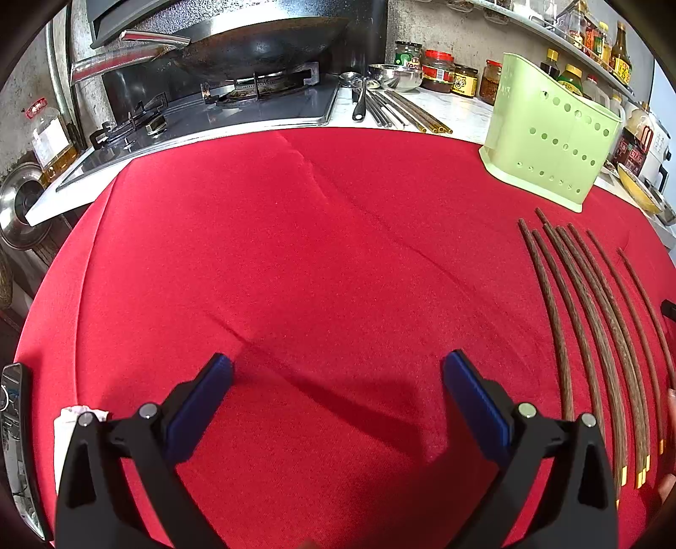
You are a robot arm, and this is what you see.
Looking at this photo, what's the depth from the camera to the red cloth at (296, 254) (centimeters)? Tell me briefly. Somewhere near 15.6 cm.
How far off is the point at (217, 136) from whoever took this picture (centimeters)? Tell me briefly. It's roughly 28.3 cm from the lens.
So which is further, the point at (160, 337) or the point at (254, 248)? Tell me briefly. That would be the point at (254, 248).
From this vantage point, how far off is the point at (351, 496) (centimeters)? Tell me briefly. 8.1 cm, roughly.
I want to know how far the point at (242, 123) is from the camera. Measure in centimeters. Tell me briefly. The depth is 29.6 cm.
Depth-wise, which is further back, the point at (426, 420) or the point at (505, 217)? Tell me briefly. Probably the point at (505, 217).
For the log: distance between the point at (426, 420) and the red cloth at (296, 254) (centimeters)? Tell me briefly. 11.6 cm or so.
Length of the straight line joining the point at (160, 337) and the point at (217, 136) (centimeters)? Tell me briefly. About 28.6 cm apart.
